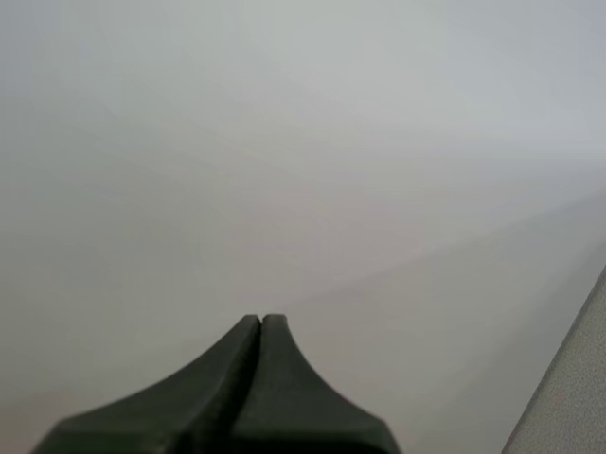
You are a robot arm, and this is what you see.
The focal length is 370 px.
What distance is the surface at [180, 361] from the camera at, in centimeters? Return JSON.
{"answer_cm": 42.2}
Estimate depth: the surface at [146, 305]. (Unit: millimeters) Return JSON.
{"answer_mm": 398}
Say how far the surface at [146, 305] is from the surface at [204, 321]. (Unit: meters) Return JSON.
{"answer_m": 0.065}
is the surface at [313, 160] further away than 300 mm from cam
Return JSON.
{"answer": true}
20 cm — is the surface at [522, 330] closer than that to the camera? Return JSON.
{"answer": false}
